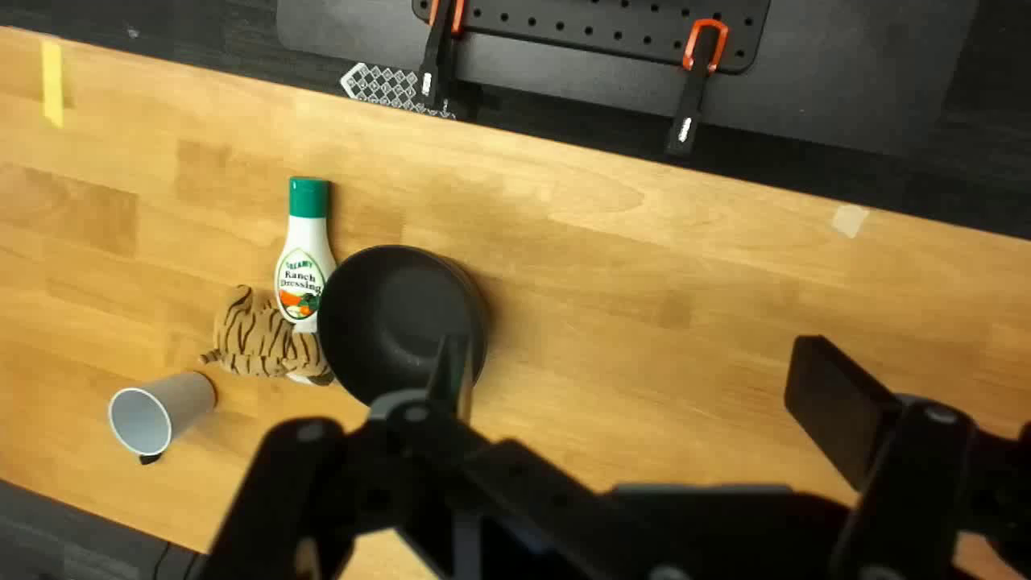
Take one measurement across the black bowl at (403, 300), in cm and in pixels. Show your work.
True size ≈ 16.8 cm
Edge pixels: (318, 337), (482, 301)
Size in the image = √((482 − 318)² + (337 − 301)²) = 168 px
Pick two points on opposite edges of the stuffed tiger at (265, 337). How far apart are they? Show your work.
True size ≈ 11.0 cm
Edge pixels: (214, 321), (323, 355)
Size in the image = √((323 − 214)² + (355 − 321)²) = 114 px
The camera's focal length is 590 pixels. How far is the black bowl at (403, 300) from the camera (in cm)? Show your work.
Distance = focal length × true size / size in the image = 590 × 16.8 / 168 = 59.0 cm
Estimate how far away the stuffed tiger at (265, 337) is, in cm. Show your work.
Distance = focal length × true size / size in the image = 590 × 11.0 / 114 = 56.9 cm
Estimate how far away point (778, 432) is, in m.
0.566
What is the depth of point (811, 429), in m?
0.148
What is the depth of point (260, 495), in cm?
9.2
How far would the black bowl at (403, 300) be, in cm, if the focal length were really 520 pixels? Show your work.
Distance = focal length × true size / size in the image = 520 × 16.8 / 168 = 52.0 cm
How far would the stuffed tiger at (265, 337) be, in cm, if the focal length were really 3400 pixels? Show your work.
Distance = focal length × true size / size in the image = 3400 × 11.0 / 114 = 328.1 cm
